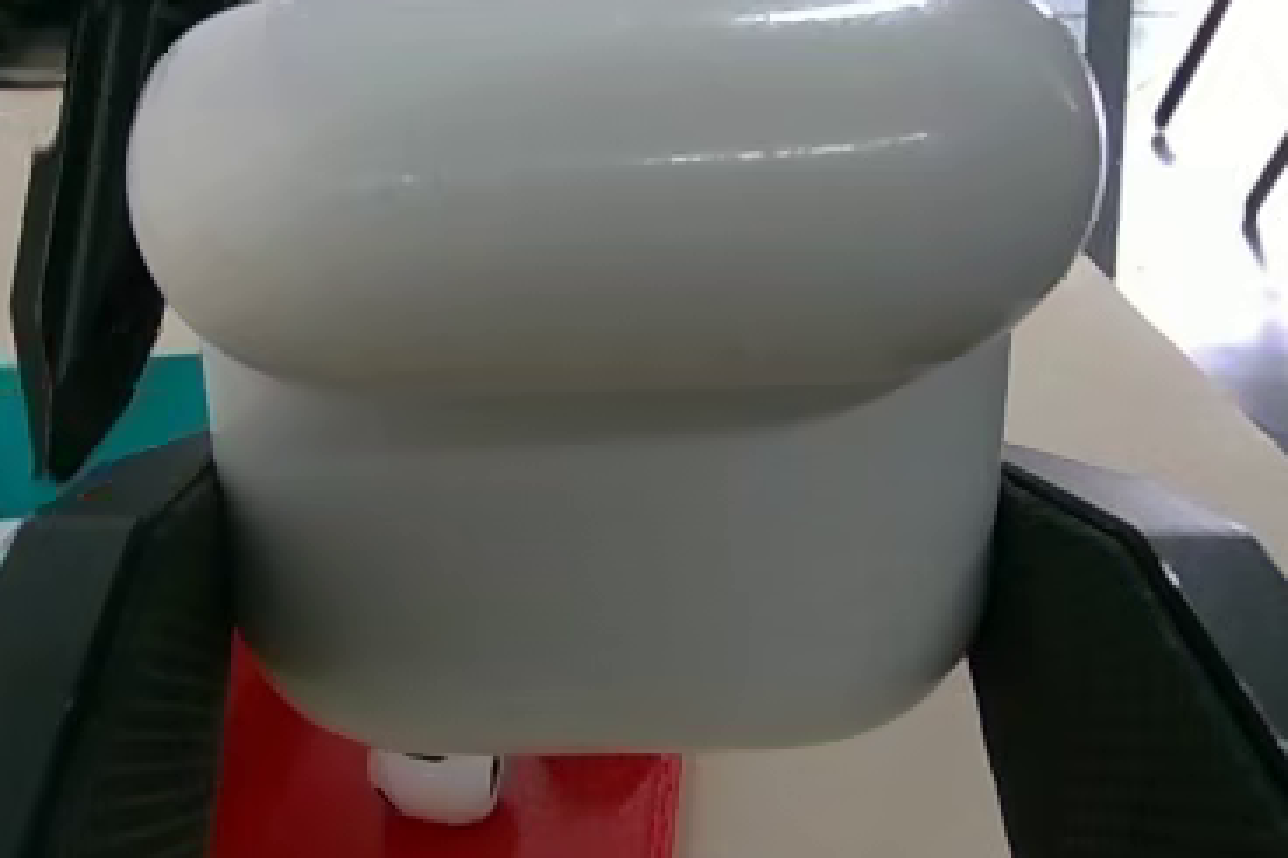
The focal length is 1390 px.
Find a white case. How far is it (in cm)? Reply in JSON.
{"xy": [610, 372], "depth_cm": 7.5}
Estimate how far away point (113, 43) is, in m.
0.202
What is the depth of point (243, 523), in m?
0.090
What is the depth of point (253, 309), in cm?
7.5
